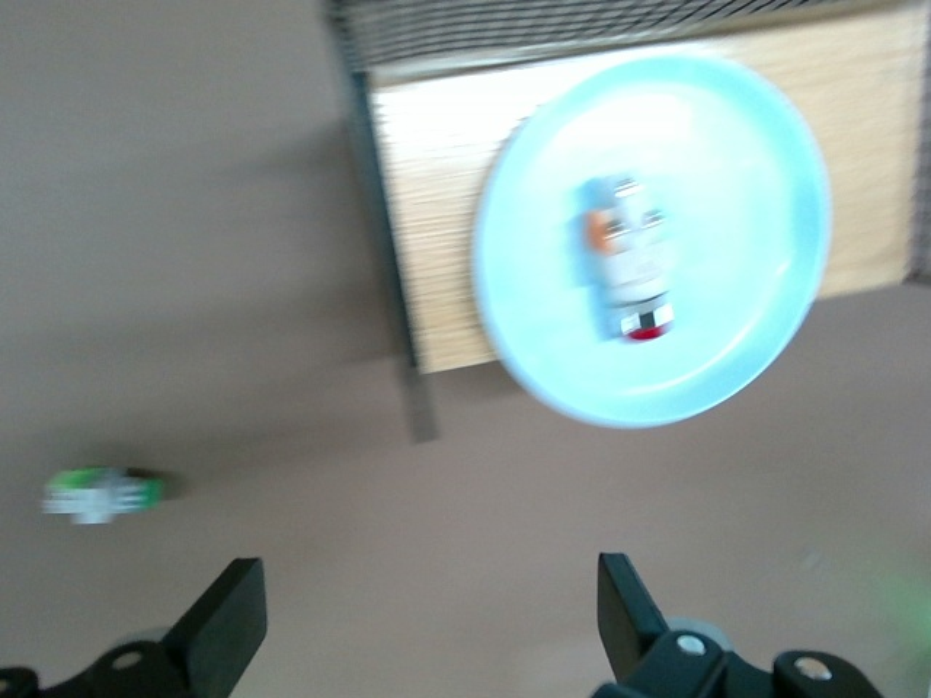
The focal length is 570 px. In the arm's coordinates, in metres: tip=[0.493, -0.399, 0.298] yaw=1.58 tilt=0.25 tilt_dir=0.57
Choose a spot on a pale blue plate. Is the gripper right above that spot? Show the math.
Pale blue plate: pixel (716, 141)
Where the gripper would land: (405, 321)
Offset right in the image: about 0.161 m
Offset up in the image: about 0.126 m
Image right, in the arm's axes = (cos(yaw), sin(yaw)) = (cos(1.58), sin(1.58)) = (-0.009, 1.000)
Image up, in the arm's axes = (-sin(yaw), cos(yaw)) = (-1.000, -0.009)
Move = offset right * image right + offset up * image up = 0.161 * (-0.009, 1.000) + 0.126 * (-1.000, -0.009) = (-0.127, 0.160) m
Goal = tip + move = (0.493, -0.399) + (-0.127, 0.160) = (0.366, -0.239) m
Length of the move = sqrt((-0.127)^2 + 0.160^2) = 0.204 m
Lined up (within 0.02 m)? 0.204 >= 0.02, so no
